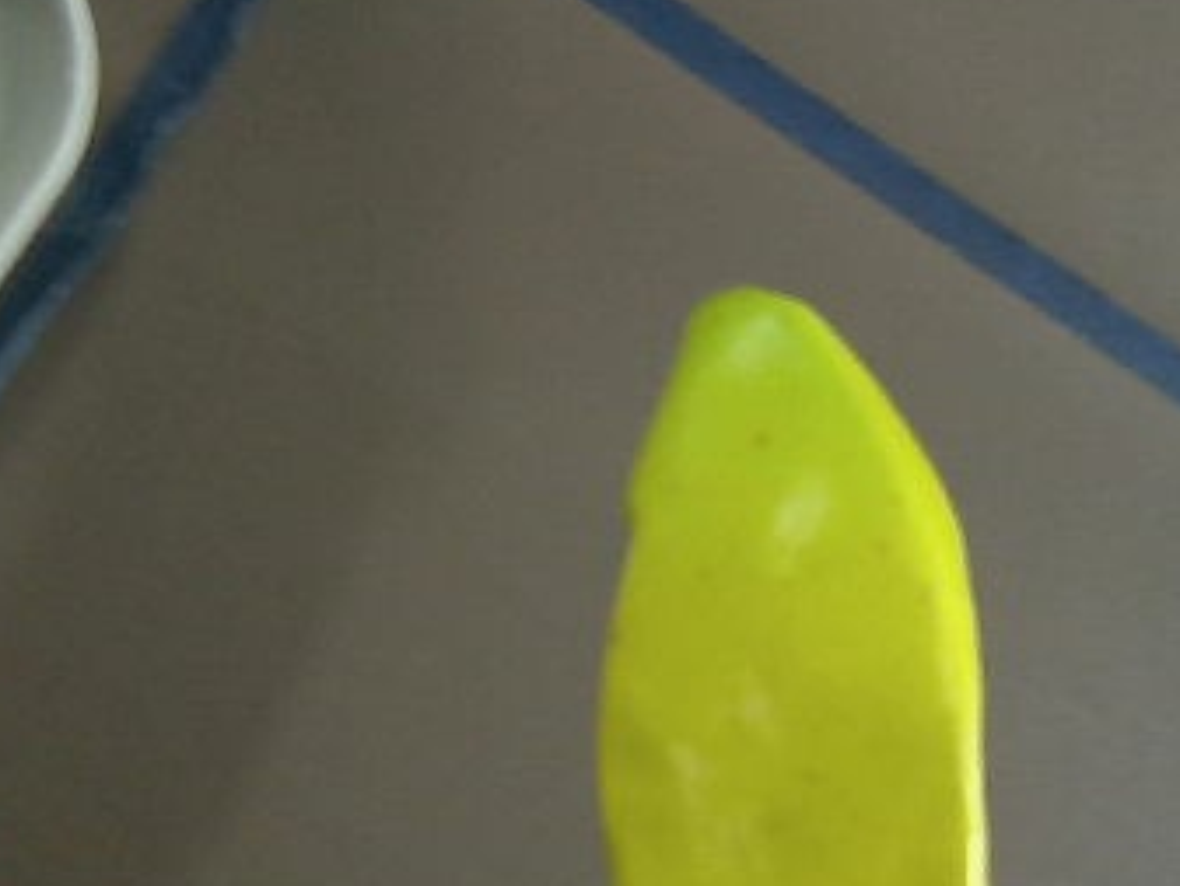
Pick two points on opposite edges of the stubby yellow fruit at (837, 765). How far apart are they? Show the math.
Actual span: about 3.8 cm
Edges: (602, 782), (979, 756)
Span in the image = sqrt((979 - 602)^2 + (782 - 756)^2) = 378 px
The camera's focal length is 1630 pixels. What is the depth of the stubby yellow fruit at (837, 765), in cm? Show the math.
Distance from the camera = focal length * actual span / span in the image = 1630 * 3.8 / 378 = 16.4 cm
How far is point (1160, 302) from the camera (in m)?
0.320
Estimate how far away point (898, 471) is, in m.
0.169
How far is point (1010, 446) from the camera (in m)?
0.308
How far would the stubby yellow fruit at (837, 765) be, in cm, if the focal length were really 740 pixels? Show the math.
Distance from the camera = focal length * actual span / span in the image = 740 * 3.8 / 378 = 7.4 cm
